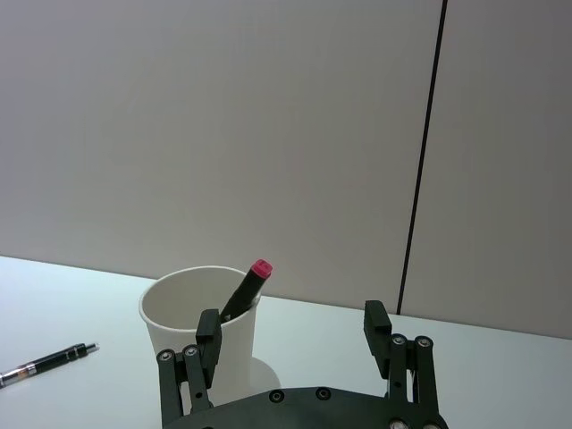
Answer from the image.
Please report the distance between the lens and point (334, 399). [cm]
10.2

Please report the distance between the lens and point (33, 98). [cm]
44.8

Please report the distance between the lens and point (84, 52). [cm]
41.0

